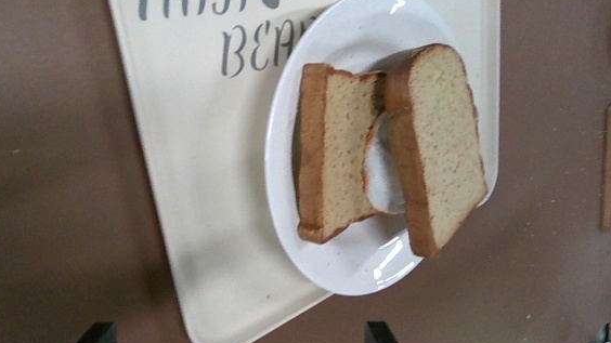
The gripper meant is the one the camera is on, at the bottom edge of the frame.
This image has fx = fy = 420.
[INFO] claw alignment to the plate at (377, 23): right by 8.6 cm; up by 15.4 cm
[INFO] the plate at (377, 23) approach depth from the jaw tips: 14.2 cm
